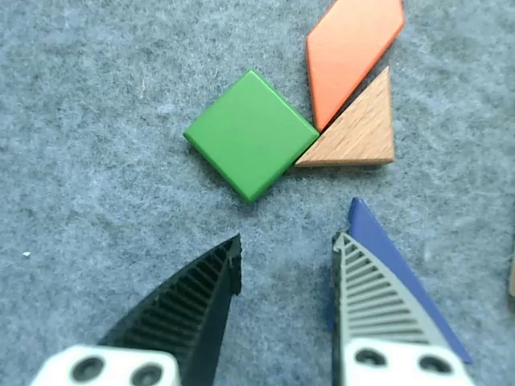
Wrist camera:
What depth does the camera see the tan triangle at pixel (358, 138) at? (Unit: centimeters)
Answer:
The tan triangle at pixel (358, 138) sits about 12.7cm away.
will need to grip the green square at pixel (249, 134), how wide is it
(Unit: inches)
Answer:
That'd be about 1.3in.
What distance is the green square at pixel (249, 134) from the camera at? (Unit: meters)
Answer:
The camera is 0.128m from the green square at pixel (249, 134).
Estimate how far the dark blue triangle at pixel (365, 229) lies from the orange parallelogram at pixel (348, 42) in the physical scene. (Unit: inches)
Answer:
roughly 2.6in
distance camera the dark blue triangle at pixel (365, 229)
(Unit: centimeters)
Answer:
About 12.4cm from the camera.
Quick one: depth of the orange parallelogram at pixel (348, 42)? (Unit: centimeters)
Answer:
I'd say 13.0cm.
